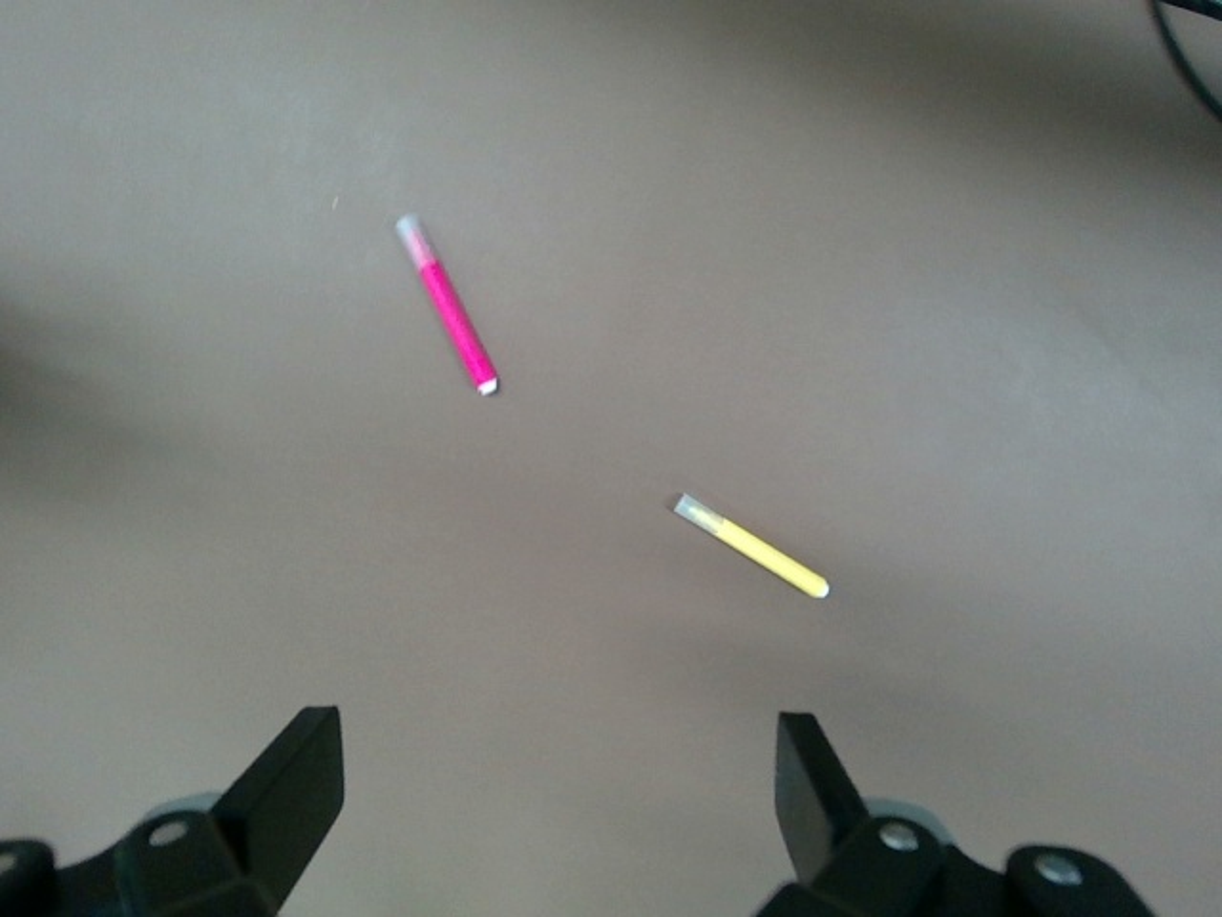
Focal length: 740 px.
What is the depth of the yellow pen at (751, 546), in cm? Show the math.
Real span ≈ 13.4 cm
Edge pixels: (679, 503), (827, 593)
Span in the image = √((827 − 679)² + (593 − 503)²) = 173 px
Distance = focal length × real span / span in the image = 740 × 13.4 / 173 = 57.3 cm
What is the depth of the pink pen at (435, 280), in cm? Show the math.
Real span ≈ 13.8 cm
Edge pixels: (403, 217), (492, 392)
Span in the image = √((492 − 403)² + (392 − 217)²) = 196 px
Distance = focal length × real span / span in the image = 740 × 13.8 / 196 = 52.1 cm
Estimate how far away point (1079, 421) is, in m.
0.550
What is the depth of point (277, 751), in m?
0.130
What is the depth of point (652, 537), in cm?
56.0
